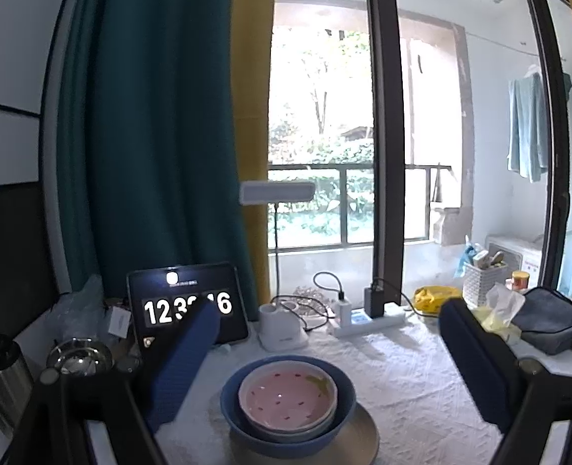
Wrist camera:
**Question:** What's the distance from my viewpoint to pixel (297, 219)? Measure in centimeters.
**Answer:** about 229.0 cm

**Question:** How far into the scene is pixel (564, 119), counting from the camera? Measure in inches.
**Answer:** about 32.4 in

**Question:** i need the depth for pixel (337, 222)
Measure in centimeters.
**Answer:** about 231.6 cm

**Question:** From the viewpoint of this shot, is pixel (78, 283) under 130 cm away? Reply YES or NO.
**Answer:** YES

